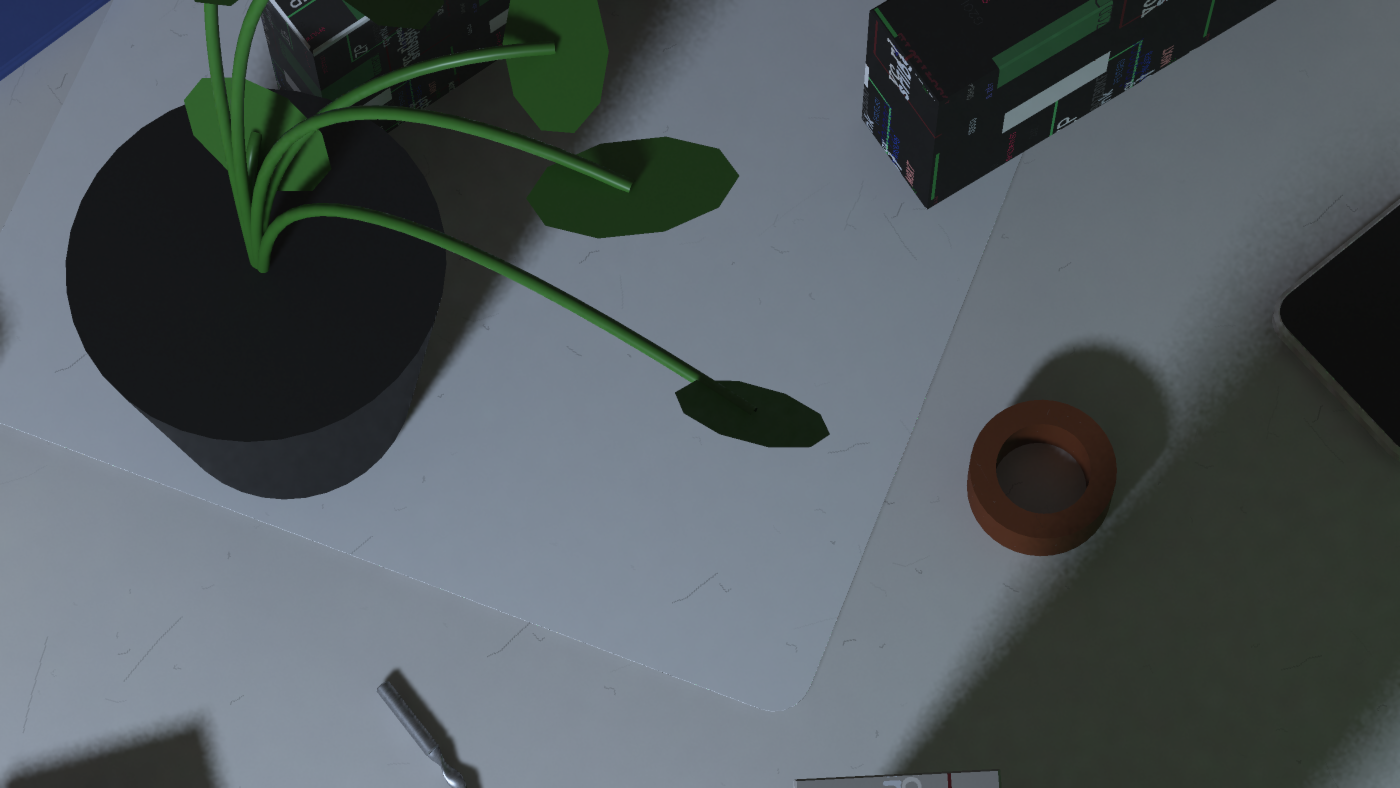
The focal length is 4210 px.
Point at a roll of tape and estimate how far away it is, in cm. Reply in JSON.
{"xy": [1061, 434], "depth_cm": 142.9}
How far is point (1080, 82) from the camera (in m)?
1.450
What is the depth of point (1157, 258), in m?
1.465
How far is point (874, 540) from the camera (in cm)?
143.0
